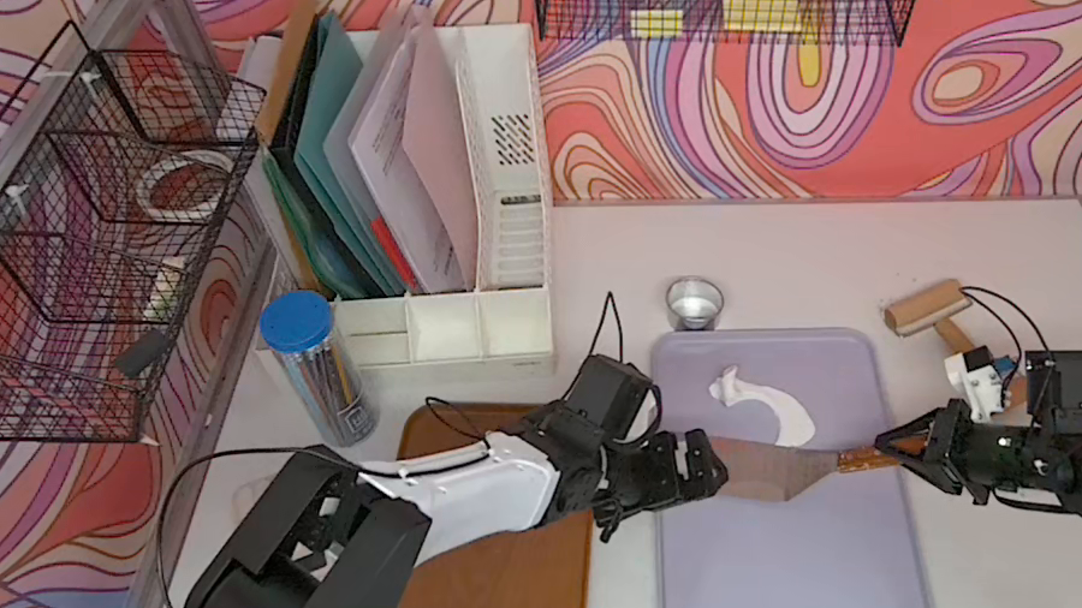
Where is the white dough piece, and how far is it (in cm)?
(789, 427), 99.2 cm
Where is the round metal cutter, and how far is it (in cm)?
(693, 300), 111.2 cm
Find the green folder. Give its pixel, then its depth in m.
(355, 266), 0.974 m
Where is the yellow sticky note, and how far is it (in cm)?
(748, 4), 91.7 cm
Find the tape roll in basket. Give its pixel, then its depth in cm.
(148, 185), 87.8 cm
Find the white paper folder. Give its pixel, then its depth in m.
(409, 148), 0.859 m
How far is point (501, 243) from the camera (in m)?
1.184
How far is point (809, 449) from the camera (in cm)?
98.3
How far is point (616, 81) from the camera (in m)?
1.117
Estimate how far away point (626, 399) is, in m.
0.761
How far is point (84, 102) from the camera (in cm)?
81.4
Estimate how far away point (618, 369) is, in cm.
75.2
